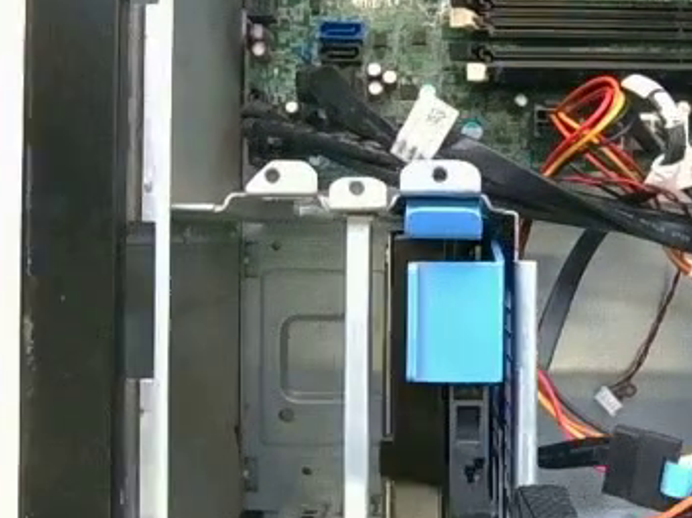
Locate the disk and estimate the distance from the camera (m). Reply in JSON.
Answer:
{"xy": [448, 329], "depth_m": 0.169}

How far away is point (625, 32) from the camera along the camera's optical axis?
0.954 ft

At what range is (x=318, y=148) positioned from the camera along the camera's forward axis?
25.9 cm

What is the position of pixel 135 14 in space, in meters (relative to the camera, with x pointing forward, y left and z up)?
(0.162, 0.042, 0.050)

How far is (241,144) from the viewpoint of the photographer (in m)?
0.313

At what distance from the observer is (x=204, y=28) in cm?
24.8

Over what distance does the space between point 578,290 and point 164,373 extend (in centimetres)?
20.1

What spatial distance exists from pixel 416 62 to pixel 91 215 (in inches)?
7.09

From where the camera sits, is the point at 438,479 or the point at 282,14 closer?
the point at 438,479

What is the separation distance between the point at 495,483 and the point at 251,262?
0.176m

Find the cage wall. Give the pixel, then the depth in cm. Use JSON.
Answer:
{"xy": [302, 388], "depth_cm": 32.9}

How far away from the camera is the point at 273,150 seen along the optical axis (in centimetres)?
30.7

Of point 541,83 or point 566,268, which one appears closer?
point 566,268

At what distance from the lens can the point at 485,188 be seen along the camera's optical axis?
23.9cm

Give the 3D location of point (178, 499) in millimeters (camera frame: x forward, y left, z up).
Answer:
(236, 47, -69)

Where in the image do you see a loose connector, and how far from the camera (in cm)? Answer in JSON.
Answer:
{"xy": [635, 473], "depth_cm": 15.1}

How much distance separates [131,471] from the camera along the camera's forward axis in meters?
0.166

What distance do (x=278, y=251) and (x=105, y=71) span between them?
0.574ft

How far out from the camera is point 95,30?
15.9 centimetres

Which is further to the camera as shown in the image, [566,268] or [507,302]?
[566,268]
